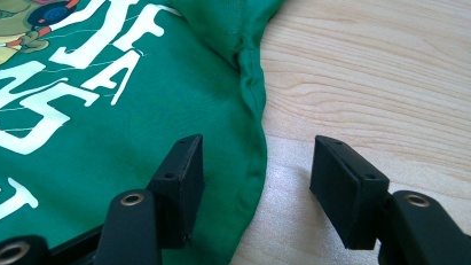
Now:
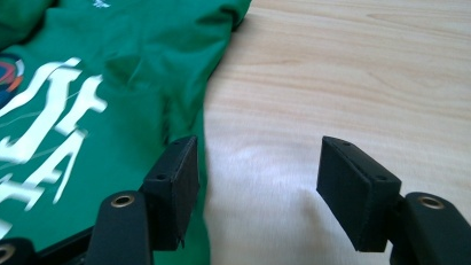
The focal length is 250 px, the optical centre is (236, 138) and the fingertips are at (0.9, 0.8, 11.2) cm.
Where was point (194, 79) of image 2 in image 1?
[257, 16]
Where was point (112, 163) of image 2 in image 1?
[169, 80]
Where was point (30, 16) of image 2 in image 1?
out of view
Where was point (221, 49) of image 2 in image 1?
out of view
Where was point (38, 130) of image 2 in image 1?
[95, 44]
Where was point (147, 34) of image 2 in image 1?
out of view
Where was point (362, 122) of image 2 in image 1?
[416, 79]
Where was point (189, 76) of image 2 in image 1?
[252, 12]
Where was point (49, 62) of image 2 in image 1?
out of view
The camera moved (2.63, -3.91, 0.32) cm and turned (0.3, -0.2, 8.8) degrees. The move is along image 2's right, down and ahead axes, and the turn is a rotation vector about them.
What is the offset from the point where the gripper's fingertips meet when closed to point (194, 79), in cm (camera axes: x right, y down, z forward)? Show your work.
Match in image 1: (257, 16)
Lens distortion: small
Without the rotation = (257, 16) rotated by (-0.3, 0.2, -8.8) degrees = (239, 16)
Parallax in y = 16 - 79 = -63 px
Pixels from centre = 16 - 138 = -122 px
Depth = (focal length * move down - pixels from centre * move ahead) / parallax = (250 * (-3.91) - (-122) * 0.32) / (-63) = (-977.5 - (-39.04)) / (-63) = -938.46 / (-63) = 14.9 cm
Right of the camera = (x - centre x) * depth / focal length = (194 - 236) * 14.9 / 250 = -2.5 cm
Down from the camera = (y - centre y) * depth / focal length = (79 - 138) * 14.9 / 250 = -3.5 cm
Offset = (right, down, depth) - fingertips = (-2.5, -3.5, 14.9) - (0.9, 0.8, 11.2) = (-3.4, -4.3, 3.7) cm
Between the fingers? no
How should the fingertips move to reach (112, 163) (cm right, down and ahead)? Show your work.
Match in image 1: (169, 80)
Lens distortion: small
Without the rotation = (169, 80) rotated by (-0.3, 0.2, -8.8) degrees = (162, 92)
Parallax in y = 92 - 163 = -71 px
Pixels from centre = 92 - 138 = -46 px
Depth = (focal length * move down - pixels from centre * move ahead) / parallax = (250 * (-3.91) - (-46) * 0.32) / (-71) = (-977.5 - (-14.72)) / (-71) = -962.78 / (-71) = 13.6 cm
Right of the camera = (x - centre x) * depth / focal length = (112 - 236) * 13.6 / 250 = -6.7 cm
Down from the camera = (y - centre y) * depth / focal length = (163 - 138) * 13.6 / 250 = 1.4 cm
Offset = (right, down, depth) - fingertips = (-6.7, 1.4, 13.6) - (0.9, 0.8, 11.2) = (-7.6, 0.6, 2.4) cm
Between the fingers? no
